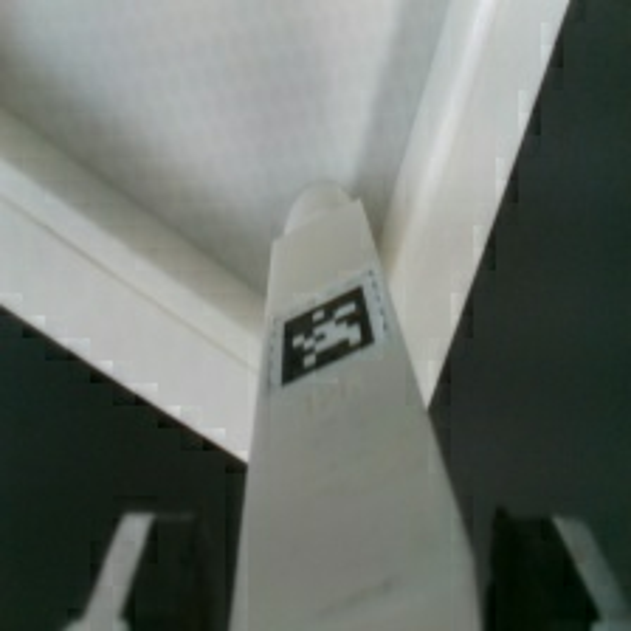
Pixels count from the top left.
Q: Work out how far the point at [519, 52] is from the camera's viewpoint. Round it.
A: approx. 6 inches
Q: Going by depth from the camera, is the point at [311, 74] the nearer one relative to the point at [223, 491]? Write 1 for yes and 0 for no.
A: 1
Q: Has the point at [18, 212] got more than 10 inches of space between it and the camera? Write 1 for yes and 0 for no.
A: 0
